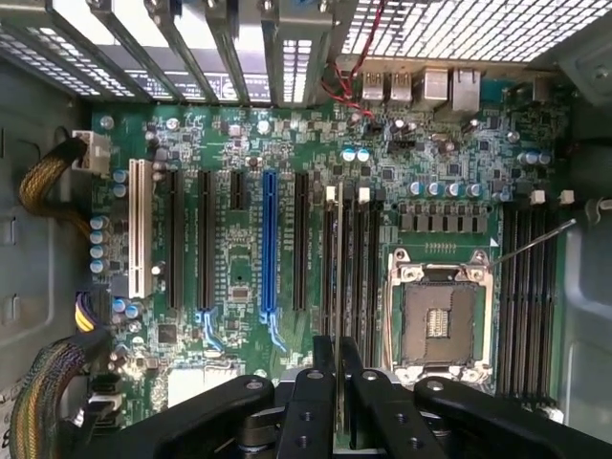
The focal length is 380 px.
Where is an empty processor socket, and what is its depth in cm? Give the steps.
Location: (442, 316)
Edges: (436, 364), (440, 282)
Apparent size = sqrt((440 - 436)^2 + (364 - 282)^2) = 82 px
Physical size ≈ 5.7 cm
Distance = focal length * physical size / apparent size = 380 * 5.7 / 82 = 26.4 cm
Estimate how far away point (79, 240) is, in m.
0.24
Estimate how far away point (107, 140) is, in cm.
23.8
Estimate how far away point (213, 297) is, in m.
0.24
